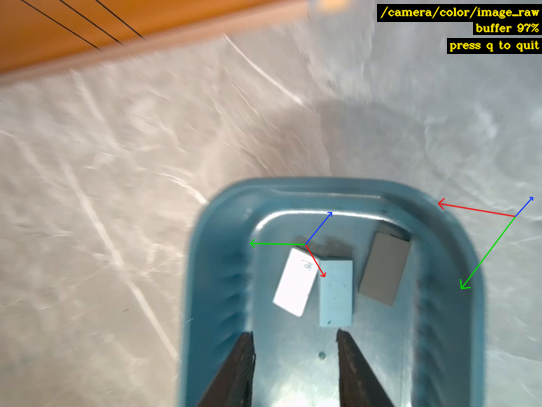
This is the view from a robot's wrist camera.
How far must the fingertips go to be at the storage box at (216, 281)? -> 10.0 centimetres
